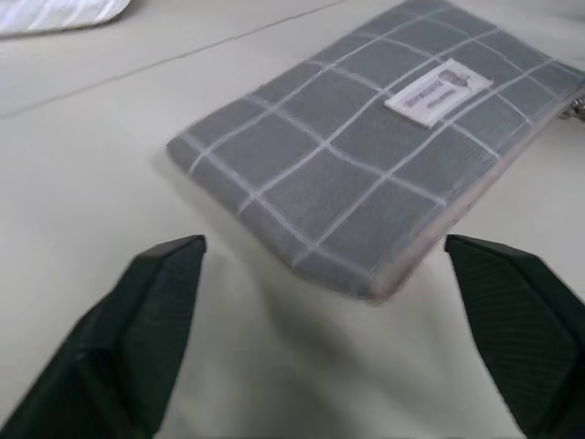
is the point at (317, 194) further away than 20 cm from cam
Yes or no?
No
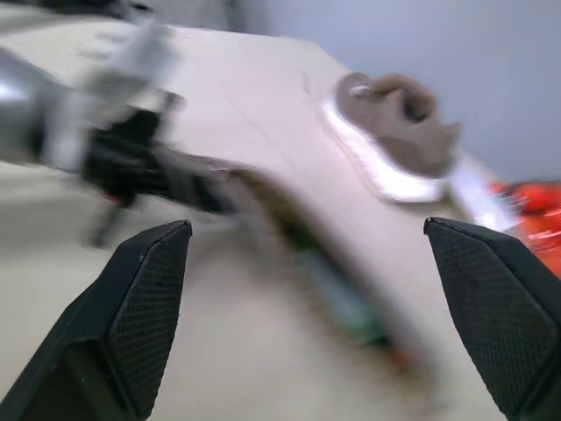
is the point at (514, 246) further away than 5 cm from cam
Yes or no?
Yes
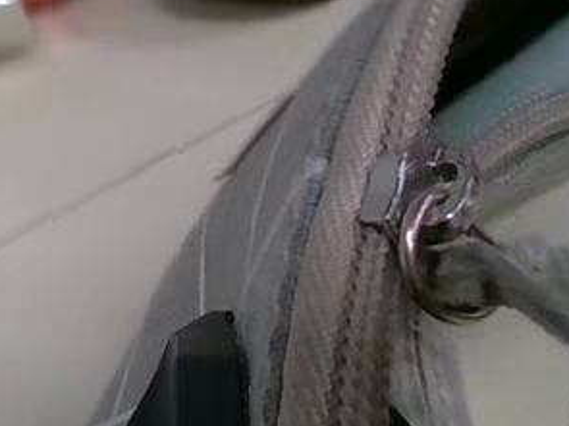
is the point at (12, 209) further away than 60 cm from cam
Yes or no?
No
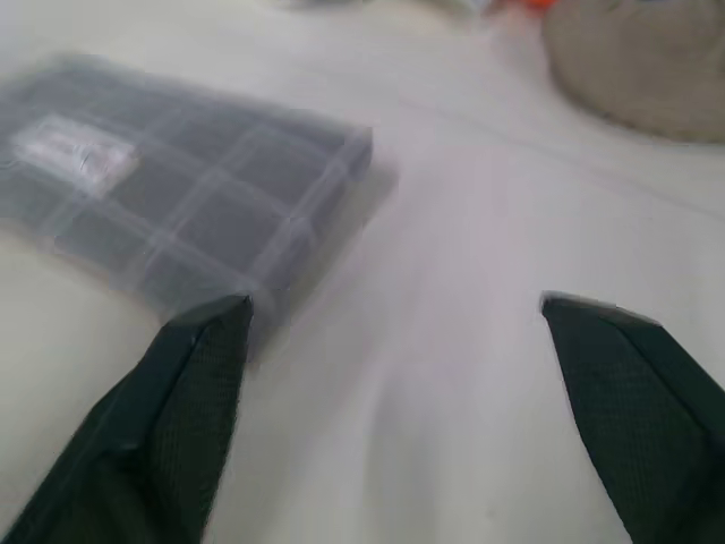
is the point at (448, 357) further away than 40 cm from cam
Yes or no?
No
